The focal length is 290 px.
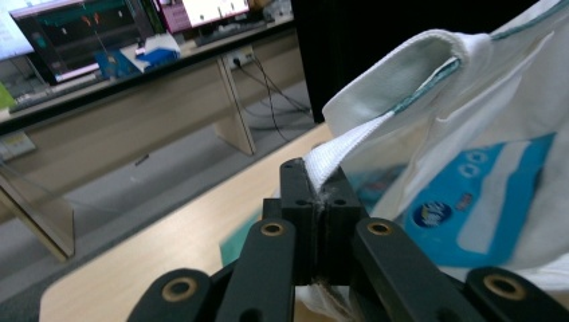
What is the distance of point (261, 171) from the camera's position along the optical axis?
0.616 meters

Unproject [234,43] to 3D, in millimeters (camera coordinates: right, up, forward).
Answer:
(-275, 640, 1581)

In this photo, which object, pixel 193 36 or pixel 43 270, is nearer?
pixel 43 270

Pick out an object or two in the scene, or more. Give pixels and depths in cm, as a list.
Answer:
- long desk [136, 94]: 144.9 cm

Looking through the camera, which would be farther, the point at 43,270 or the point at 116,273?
the point at 43,270

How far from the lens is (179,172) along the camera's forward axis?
2.101m

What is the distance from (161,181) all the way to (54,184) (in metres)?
0.689

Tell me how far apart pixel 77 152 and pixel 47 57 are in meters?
0.628

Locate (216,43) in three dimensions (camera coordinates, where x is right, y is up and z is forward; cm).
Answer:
(-37.3, 64.6, 159.5)

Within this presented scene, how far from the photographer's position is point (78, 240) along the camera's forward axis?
1.662 metres

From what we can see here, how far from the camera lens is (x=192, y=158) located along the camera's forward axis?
2.233 meters

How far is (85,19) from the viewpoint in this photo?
160.7cm

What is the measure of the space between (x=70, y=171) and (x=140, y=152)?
0.322 meters

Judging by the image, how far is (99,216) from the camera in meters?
1.826

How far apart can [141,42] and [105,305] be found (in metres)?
1.710

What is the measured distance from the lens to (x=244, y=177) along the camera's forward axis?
1.986 feet

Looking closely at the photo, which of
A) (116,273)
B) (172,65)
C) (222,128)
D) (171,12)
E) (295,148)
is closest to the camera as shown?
(116,273)

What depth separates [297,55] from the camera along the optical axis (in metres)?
1.967
